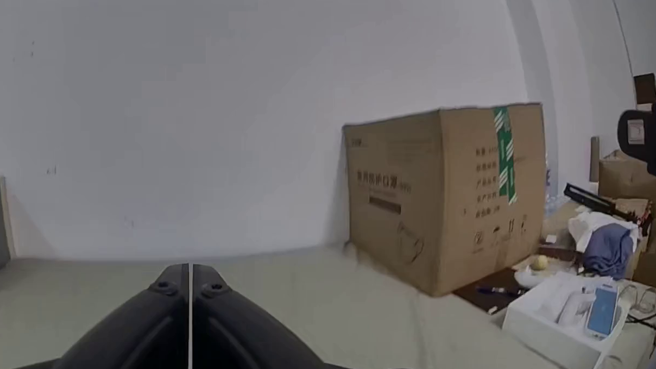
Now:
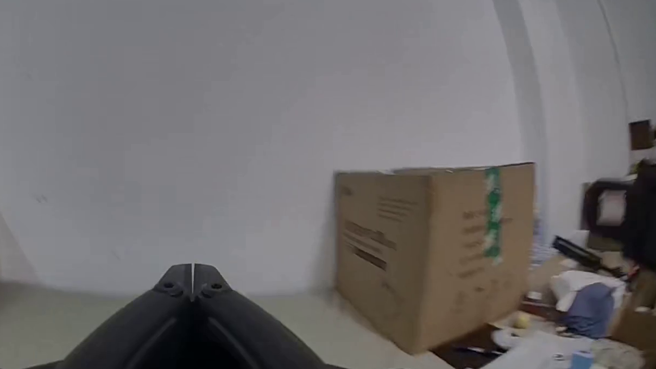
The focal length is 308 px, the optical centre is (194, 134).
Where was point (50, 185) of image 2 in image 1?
[59, 156]
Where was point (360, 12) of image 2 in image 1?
out of view
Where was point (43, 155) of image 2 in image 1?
[50, 127]
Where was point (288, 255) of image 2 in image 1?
[302, 210]
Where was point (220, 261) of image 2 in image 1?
[234, 219]
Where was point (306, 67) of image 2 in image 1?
[306, 22]
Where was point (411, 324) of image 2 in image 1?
[431, 266]
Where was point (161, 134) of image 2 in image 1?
[167, 96]
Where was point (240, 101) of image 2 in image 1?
[243, 59]
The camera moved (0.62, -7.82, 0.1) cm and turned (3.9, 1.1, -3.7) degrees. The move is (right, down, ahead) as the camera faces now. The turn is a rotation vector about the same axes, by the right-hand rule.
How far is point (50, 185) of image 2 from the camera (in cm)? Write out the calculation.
Match in image 1: (59, 156)
Lens distortion: too large to triangulate
Depth by eye ≈ 122.9 cm
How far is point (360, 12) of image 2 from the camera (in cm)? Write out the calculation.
Match in image 1: out of view, so can't triangulate
Depth by eye ≈ 129.6 cm
